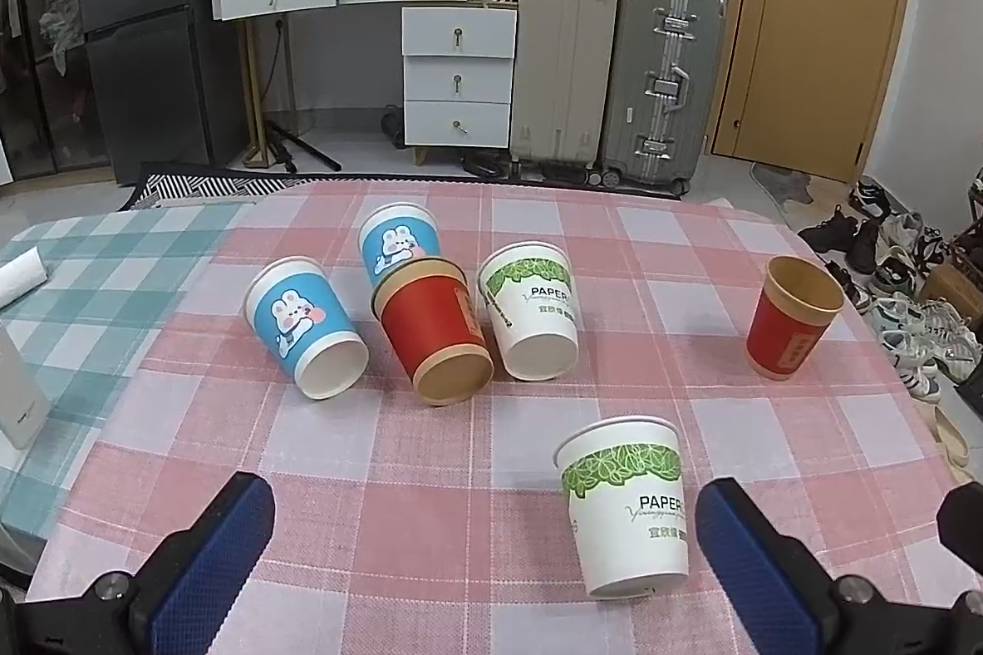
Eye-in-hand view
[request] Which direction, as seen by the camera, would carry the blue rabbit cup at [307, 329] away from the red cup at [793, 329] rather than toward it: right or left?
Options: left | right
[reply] left
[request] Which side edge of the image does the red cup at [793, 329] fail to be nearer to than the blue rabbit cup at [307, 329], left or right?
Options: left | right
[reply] left
